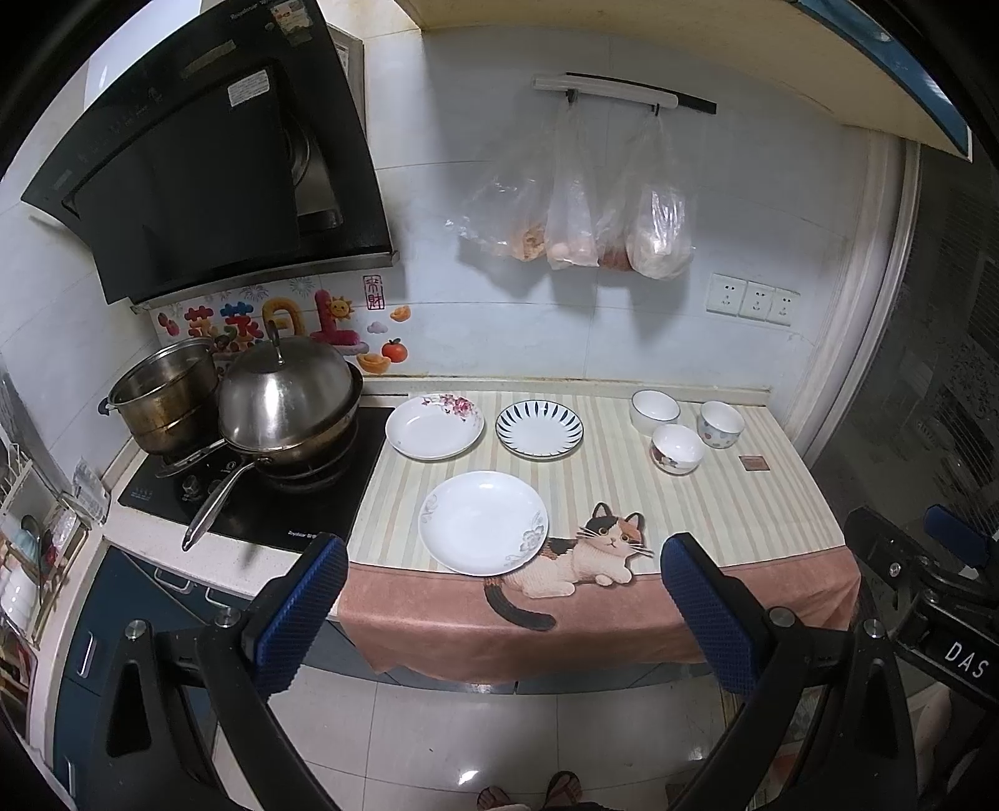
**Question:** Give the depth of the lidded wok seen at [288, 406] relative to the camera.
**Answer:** 562mm

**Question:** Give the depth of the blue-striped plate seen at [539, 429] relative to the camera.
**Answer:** 818mm

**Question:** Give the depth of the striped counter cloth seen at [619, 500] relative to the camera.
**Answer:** 671mm

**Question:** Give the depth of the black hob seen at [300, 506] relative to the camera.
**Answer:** 637mm

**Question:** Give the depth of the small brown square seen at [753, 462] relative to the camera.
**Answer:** 740mm

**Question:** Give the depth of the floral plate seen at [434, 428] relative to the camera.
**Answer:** 819mm

